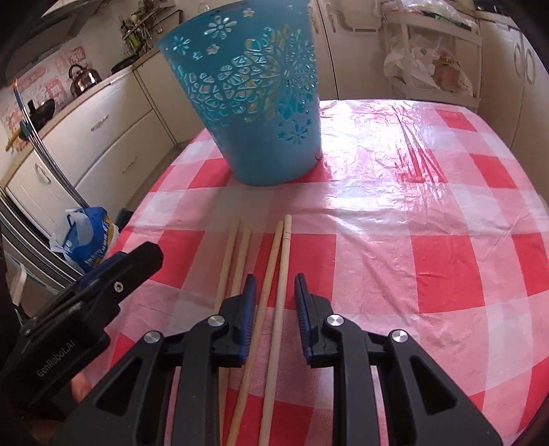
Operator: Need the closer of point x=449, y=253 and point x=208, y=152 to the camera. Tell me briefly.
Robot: For point x=449, y=253 versus point x=208, y=152, closer to the camera is point x=449, y=253.
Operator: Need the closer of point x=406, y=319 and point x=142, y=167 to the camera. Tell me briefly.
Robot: For point x=406, y=319 versus point x=142, y=167, closer to the camera is point x=406, y=319.
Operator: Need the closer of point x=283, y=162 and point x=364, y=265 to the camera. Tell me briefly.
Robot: For point x=283, y=162 versus point x=364, y=265, closer to the camera is point x=364, y=265.
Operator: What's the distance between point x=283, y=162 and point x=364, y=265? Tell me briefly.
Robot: The vector from point x=283, y=162 to point x=364, y=265 has a length of 106 millimetres.
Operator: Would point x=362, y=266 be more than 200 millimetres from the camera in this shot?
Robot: no
